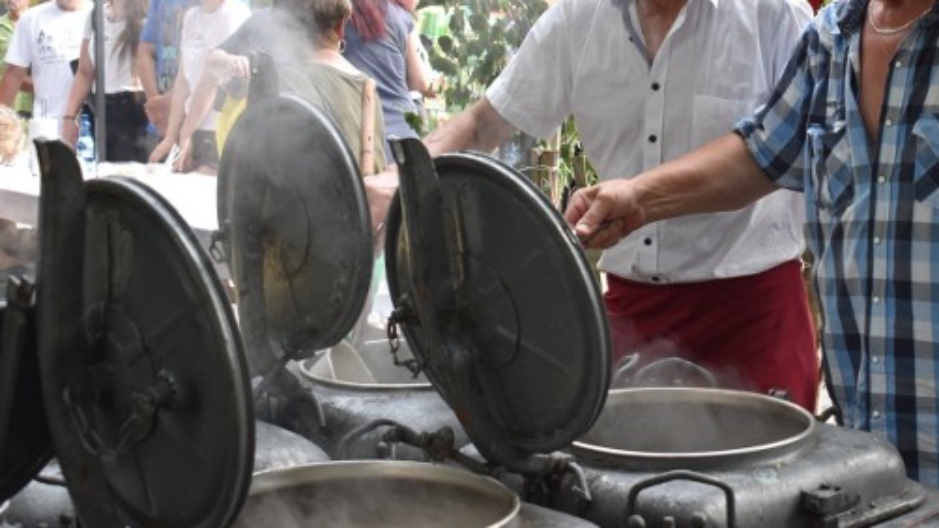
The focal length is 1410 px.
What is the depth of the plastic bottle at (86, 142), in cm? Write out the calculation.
Opposite edges: (82, 114), (89, 177)
Physical span: about 33.8 cm
Span in pixels = sqrt((89 - 82)^2 + (177 - 114)^2) = 63 px
Distance = focal length * physical span / span in pixels = 1410 * 33.8 / 63 = 756.5 cm
